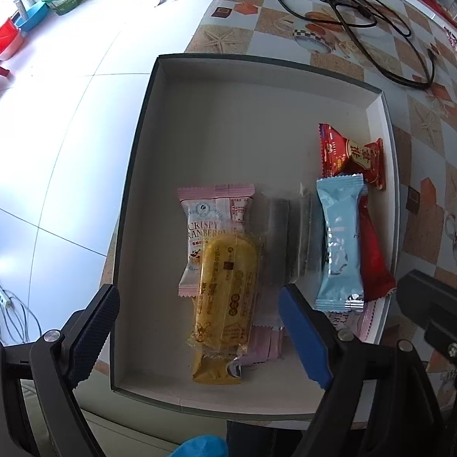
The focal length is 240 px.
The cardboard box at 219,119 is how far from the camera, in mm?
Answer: I'd say 181 millimetres.
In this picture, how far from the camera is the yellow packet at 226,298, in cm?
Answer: 14.0 centimetres, roughly.
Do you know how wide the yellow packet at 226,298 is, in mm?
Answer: roughly 35 millimetres
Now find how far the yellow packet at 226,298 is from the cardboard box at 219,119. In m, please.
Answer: They're about 0.138 metres apart.
